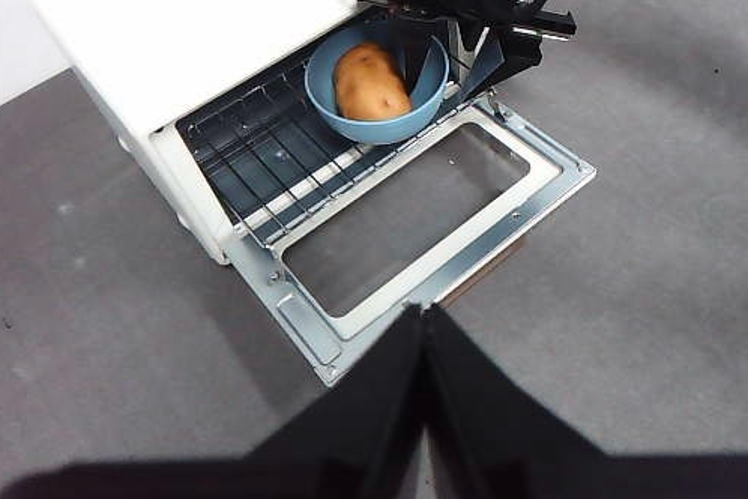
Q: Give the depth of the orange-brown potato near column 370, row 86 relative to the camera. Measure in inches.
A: 21.8 in.
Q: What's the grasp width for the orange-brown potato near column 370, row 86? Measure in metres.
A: 0.054 m.
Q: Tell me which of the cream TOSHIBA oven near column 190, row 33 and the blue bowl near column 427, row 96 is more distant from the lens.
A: The blue bowl.
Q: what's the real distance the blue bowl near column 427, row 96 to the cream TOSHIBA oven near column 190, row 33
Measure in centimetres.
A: 19.3 cm.
